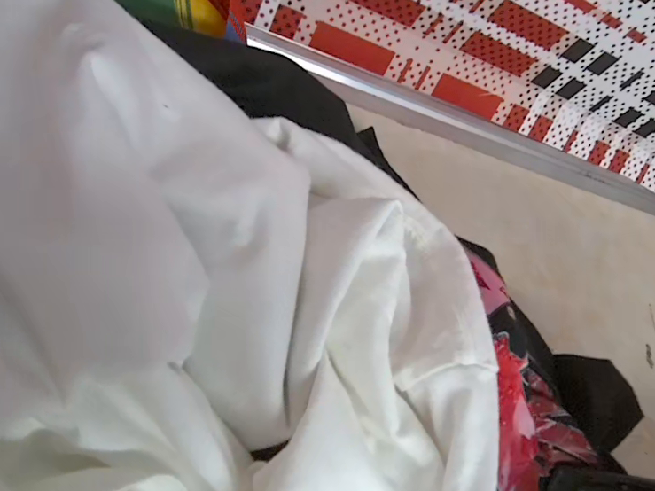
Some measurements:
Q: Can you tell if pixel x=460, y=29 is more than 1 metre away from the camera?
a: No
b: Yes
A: a
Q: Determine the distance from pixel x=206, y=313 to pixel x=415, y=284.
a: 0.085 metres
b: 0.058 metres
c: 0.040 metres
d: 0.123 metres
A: a
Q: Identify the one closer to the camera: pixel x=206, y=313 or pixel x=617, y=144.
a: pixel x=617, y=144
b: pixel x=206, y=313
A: b
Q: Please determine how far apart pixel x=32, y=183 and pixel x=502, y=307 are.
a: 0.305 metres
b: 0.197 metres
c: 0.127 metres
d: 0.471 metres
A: b
